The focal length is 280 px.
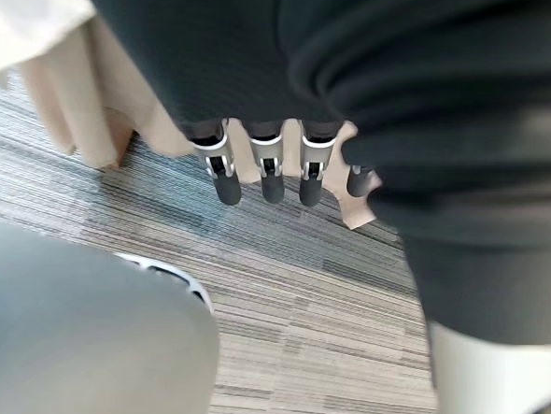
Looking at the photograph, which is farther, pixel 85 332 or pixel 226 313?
pixel 226 313

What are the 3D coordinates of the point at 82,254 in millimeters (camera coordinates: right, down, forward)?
(-87, 22, 129)

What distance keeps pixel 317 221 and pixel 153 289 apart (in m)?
0.545

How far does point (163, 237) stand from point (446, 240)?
55.3 centimetres

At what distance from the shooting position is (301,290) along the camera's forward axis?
635mm

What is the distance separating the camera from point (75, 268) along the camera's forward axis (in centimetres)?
12.2

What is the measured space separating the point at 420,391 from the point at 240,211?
2.233ft

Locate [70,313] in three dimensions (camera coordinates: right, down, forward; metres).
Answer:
(-0.079, 0.041, 0.110)

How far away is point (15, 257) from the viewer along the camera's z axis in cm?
11.2

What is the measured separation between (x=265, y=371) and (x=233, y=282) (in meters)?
0.205

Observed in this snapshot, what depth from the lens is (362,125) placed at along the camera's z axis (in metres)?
0.063

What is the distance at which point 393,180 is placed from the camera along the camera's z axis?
0.062 m

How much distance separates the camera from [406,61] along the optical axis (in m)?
0.049

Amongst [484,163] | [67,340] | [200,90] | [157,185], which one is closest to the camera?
[484,163]

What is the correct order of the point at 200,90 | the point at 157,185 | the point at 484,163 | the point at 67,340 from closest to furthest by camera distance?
the point at 484,163
the point at 200,90
the point at 67,340
the point at 157,185

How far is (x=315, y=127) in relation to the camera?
0.408 feet

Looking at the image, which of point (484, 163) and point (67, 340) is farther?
point (67, 340)

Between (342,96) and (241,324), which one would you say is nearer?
(342,96)

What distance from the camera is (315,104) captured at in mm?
82

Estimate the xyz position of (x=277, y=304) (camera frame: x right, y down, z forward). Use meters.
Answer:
(0.005, 0.214, 0.613)

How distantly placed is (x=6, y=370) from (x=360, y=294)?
68.9 cm

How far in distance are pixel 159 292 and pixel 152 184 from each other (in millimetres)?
449

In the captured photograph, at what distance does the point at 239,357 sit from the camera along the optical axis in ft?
1.890
